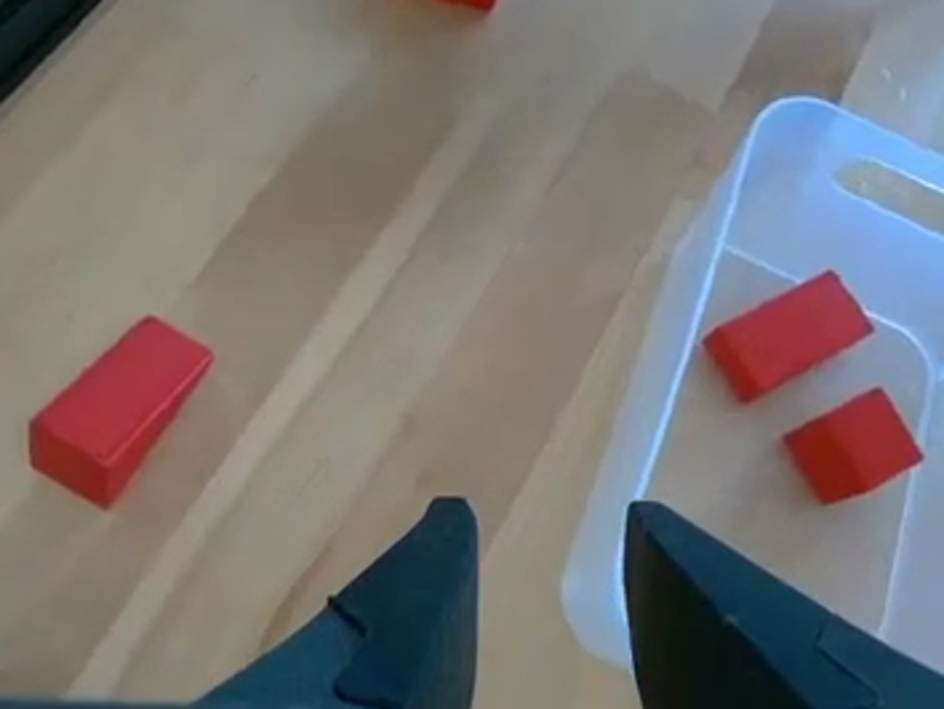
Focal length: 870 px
<question>Sweeping the red cube located at [774, 342] farther from the red block located at [100, 425]: fingers go on which side of the red cube located at [774, 342], left or right, in the camera view?
a. right
b. left</question>
<answer>b. left</answer>
<question>Viewing this photo the right way up, on which side of the red cube located at [774, 342] does the red block located at [100, 425] appear: right or left?
a. right
b. left</question>
<answer>b. left</answer>
